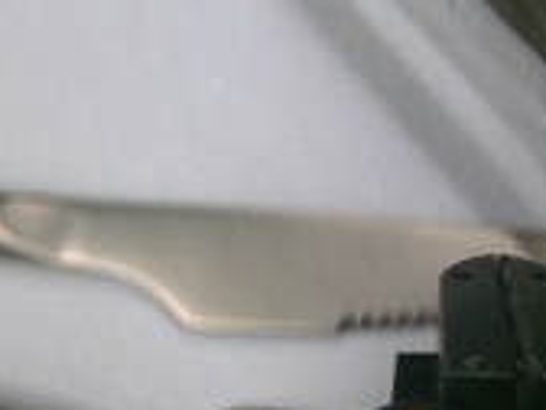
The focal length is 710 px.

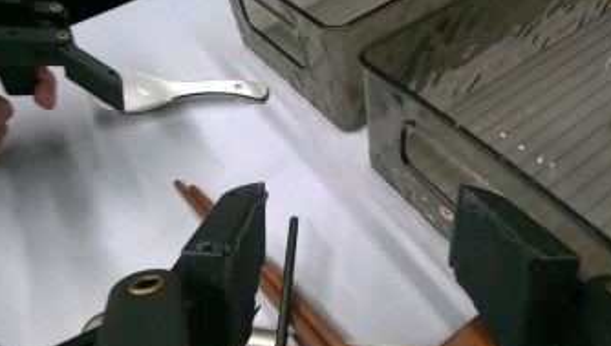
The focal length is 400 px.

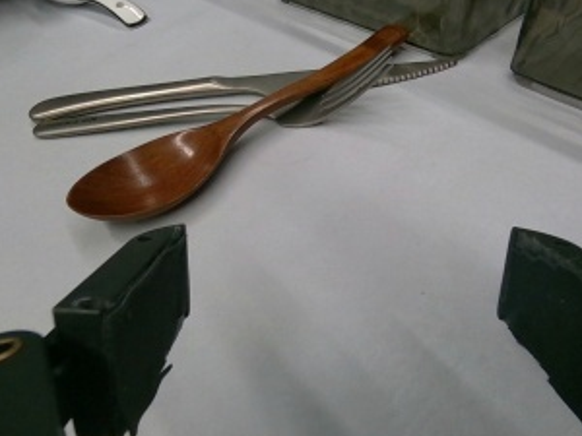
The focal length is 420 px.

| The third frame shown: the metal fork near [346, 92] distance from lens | 19.9 cm |
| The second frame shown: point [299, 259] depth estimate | 20.9 cm |
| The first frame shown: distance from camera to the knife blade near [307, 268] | 12.1 cm |
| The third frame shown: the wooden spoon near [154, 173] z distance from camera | 17.8 cm |
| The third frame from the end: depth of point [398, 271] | 11.8 cm |
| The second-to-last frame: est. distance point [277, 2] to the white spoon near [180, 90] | 10.8 cm |
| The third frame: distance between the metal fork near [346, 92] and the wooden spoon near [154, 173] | 9.5 cm |
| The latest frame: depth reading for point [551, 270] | 7.7 cm |
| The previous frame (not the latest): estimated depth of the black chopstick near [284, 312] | 17.5 cm |
